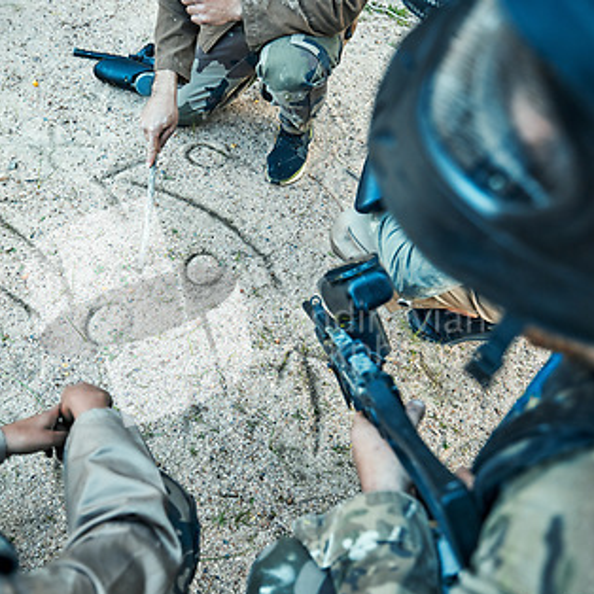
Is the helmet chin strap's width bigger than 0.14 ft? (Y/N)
N
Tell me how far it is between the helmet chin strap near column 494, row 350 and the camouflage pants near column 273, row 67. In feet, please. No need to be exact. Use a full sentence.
The 3D distance between the helmet chin strap near column 494, row 350 and the camouflage pants near column 273, row 67 comes to 4 ft.
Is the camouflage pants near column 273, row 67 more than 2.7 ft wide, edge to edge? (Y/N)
N
